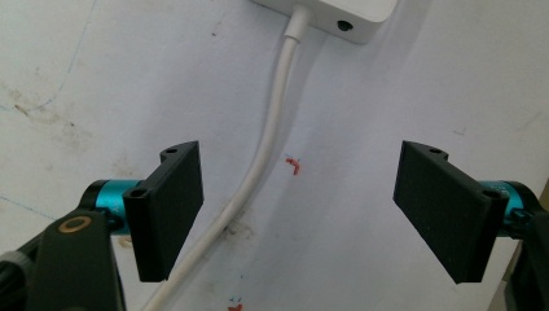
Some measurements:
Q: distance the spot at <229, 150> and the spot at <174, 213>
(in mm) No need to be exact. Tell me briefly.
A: About 90 mm apart.
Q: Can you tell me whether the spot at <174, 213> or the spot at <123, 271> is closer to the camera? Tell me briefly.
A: It looks like the spot at <174, 213> is nearer.
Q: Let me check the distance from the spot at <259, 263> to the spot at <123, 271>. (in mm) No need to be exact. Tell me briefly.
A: roughly 86 mm
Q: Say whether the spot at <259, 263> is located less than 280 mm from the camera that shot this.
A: Yes
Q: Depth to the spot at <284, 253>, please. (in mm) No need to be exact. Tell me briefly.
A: The spot at <284, 253> sits about 173 mm away.
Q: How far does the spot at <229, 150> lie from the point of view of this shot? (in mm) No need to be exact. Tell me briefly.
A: Roughly 172 mm from the viewpoint.
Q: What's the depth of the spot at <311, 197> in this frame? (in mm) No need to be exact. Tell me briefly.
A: I'd say 172 mm.
